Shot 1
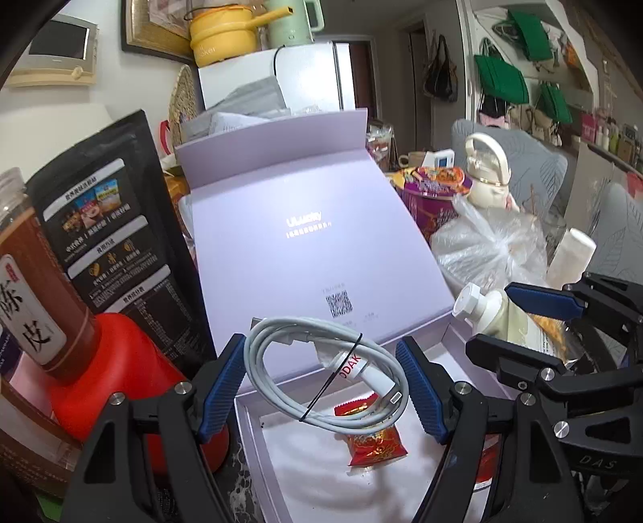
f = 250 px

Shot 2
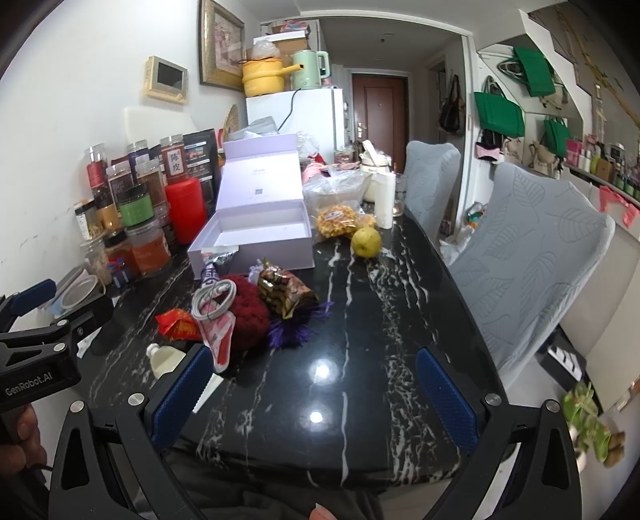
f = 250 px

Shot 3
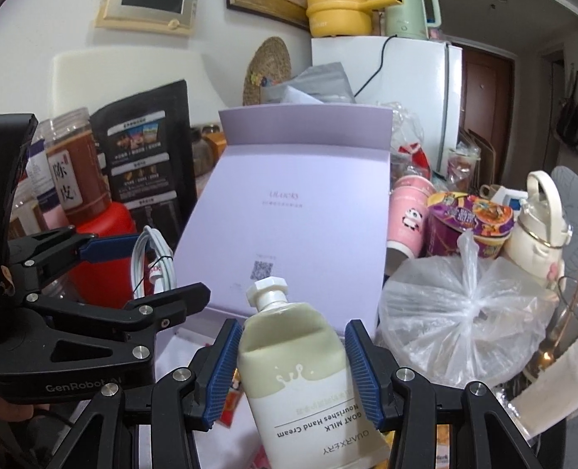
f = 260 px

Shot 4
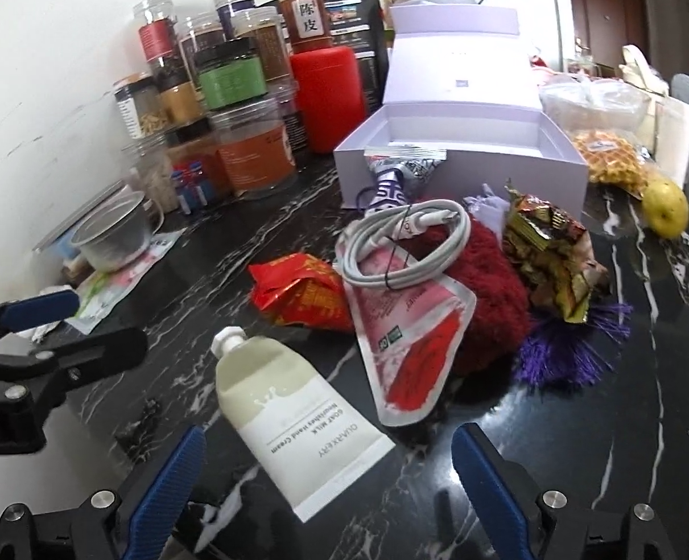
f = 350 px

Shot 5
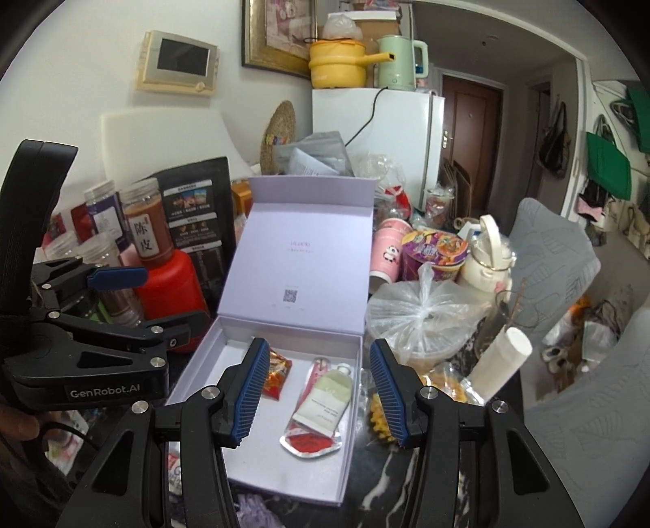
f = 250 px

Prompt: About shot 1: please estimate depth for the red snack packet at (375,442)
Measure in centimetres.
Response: 15.6cm

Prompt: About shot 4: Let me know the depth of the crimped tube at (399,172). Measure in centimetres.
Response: 23.8cm

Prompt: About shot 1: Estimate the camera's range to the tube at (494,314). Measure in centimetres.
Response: 9.9cm

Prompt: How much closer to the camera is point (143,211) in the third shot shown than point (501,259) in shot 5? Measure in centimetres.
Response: 4.9cm

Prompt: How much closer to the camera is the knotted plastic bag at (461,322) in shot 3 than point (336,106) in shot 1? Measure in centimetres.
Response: 54.6cm

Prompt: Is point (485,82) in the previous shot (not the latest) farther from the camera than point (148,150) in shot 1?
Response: yes

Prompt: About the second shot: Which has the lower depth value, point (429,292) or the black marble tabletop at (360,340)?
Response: the black marble tabletop at (360,340)

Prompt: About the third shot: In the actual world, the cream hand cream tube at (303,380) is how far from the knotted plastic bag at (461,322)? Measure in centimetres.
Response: 13.1cm

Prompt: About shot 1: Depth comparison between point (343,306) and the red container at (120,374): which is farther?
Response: point (343,306)

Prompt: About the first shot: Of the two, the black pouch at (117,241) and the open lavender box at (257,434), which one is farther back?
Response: the open lavender box

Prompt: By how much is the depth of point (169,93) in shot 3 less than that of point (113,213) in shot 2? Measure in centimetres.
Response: 16.9cm

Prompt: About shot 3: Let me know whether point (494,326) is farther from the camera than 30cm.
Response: no

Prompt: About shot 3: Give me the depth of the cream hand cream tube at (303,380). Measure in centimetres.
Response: 9.4cm

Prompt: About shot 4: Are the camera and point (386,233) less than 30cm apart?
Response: yes

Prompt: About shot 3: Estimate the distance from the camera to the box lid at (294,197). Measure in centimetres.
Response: 27.3cm

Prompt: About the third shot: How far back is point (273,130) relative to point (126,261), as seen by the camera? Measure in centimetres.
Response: 8.3cm

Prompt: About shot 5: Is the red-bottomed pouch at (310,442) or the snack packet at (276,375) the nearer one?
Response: the red-bottomed pouch

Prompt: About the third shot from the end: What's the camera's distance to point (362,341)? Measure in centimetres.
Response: 9.2cm

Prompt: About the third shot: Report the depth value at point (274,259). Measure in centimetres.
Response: 24.1cm

